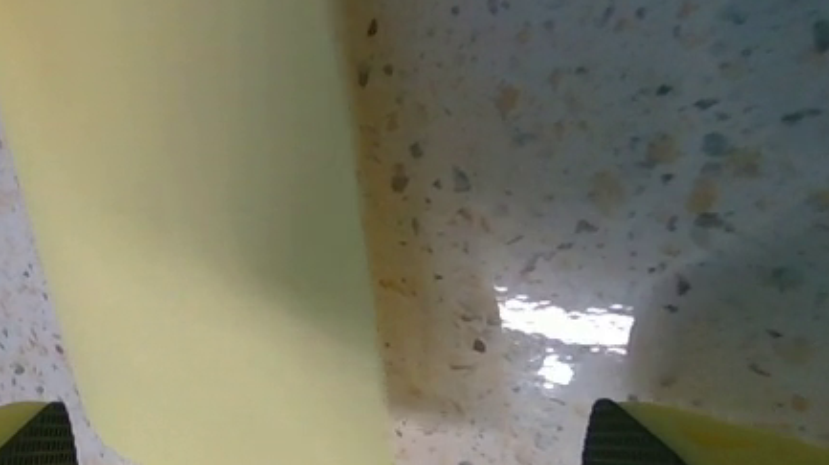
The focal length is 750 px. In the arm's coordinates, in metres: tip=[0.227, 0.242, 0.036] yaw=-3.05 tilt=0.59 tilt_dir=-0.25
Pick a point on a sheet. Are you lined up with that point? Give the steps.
Sheet: at (182, 173)
Spot straight below the gripper: (429, 339)
Offset right in the picture ≈ -0.044 m
Offset up in the picture ≈ 0.022 m
Picture right, in the arm's axes = (cos(yaw), sin(yaw)) = (cos(-3.05), sin(-3.05)) = (-0.996, -0.091)
Picture up, in the arm's axes = (-sin(yaw), cos(yaw)) = (0.091, -0.996)
Move = offset right * picture right + offset up * picture up = -0.044 * (-0.996, -0.091) + 0.022 * (0.091, -0.996) = (0.046, -0.018) m
Target = tip + move = (0.227, 0.242) + (0.046, -0.018) = (0.273, 0.224) m
Distance to move = sqrt(0.046^2 + (-0.018)^2) = 0.049 m
Lined up (within 0.02 m)? 0.049 >= 0.02, so no
